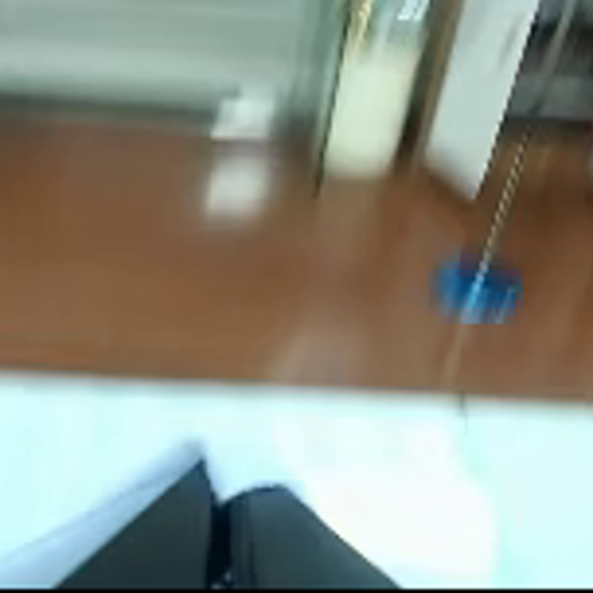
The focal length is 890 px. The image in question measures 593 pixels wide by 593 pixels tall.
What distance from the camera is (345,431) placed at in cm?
96.9

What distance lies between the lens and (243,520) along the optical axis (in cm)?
16.7

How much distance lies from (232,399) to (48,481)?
0.223 m

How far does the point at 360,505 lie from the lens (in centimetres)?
89.4

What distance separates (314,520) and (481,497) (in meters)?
0.808

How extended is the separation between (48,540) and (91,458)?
0.105 m

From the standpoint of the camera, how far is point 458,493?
3.038 feet

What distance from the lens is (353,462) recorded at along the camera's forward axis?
93.7cm

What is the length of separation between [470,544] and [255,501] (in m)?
0.758

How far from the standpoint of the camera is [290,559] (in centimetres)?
14.1

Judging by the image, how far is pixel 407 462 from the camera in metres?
0.949

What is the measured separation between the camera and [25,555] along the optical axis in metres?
0.793

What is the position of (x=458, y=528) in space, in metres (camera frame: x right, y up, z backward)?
(0.158, -0.228, -0.891)

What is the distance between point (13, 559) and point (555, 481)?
555 mm

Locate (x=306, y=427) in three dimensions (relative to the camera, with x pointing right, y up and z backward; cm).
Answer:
(1.0, -14.1, -96.7)

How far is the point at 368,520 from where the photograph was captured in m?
0.880

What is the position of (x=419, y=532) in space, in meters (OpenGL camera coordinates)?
(0.119, -0.230, -0.880)

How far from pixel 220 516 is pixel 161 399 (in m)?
0.806
